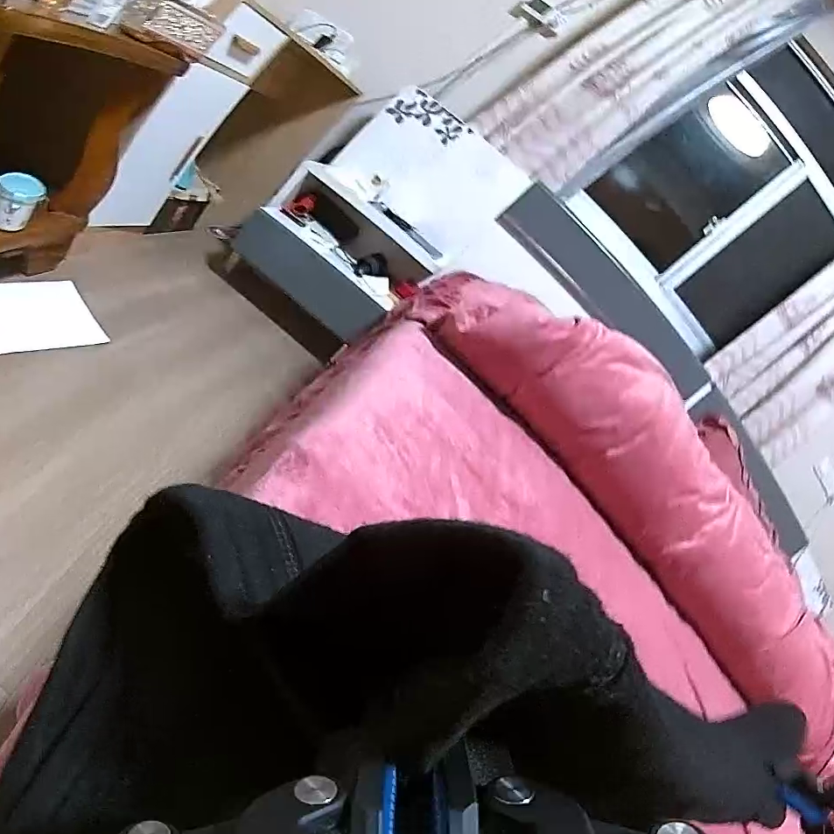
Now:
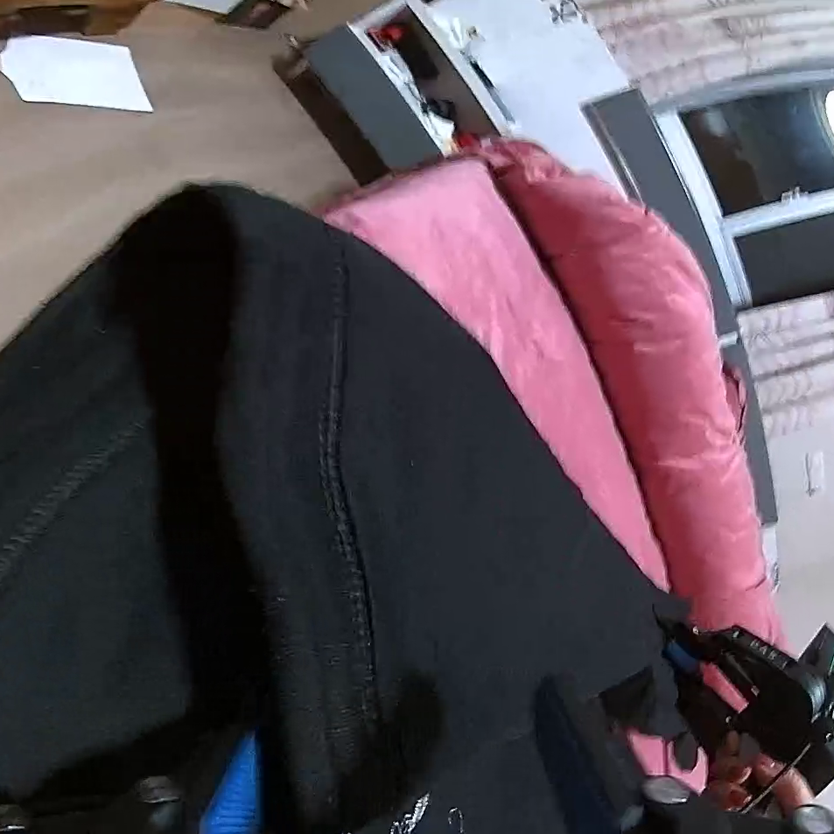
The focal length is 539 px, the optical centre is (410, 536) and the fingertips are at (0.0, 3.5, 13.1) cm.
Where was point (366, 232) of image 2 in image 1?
[316, 468]
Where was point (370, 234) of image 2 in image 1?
[320, 468]
